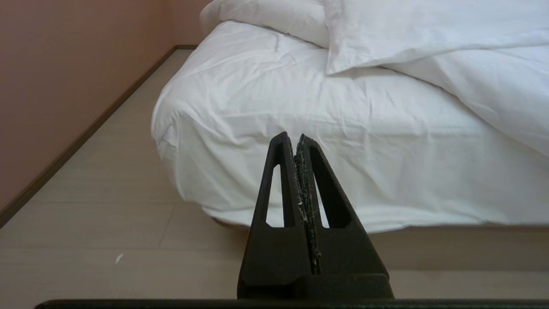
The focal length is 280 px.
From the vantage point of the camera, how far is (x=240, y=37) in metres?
0.76

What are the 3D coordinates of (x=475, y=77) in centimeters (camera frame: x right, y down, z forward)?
(33.0, -12.7, 45.0)

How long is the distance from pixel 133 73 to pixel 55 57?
2.104 feet

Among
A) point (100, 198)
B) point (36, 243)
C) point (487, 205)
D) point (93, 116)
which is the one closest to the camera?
point (487, 205)

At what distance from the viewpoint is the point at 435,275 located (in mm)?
811

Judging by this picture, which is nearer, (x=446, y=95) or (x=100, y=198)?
(x=446, y=95)

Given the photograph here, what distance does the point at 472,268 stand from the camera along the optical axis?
32.10 inches

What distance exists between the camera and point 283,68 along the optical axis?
575mm

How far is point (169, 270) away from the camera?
0.82 metres

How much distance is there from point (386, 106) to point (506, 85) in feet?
0.58

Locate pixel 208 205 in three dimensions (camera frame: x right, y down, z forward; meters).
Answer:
(-0.140, 0.106, 0.586)

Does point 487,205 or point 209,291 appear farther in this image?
point 209,291

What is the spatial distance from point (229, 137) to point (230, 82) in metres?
0.11

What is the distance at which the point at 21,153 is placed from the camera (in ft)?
3.34

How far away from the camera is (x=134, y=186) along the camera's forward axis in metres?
1.10

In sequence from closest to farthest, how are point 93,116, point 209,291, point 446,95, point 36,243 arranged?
point 446,95 → point 209,291 → point 36,243 → point 93,116

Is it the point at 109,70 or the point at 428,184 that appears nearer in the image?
the point at 428,184

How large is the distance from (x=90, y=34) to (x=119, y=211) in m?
0.97

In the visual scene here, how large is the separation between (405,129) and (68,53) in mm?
1443

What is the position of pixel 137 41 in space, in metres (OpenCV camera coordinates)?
(-0.919, -0.767, 1.863)

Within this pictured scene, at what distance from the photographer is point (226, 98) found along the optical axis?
0.51 meters

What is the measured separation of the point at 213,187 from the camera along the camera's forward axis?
21.99 inches

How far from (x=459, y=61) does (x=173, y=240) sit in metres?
0.89
